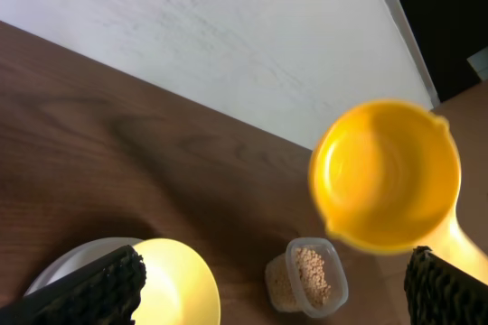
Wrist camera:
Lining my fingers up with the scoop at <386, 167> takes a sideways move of fifty millimetres to the right.
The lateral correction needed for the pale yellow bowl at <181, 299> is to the left.
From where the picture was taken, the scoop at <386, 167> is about one hundred thirty-five millimetres away.
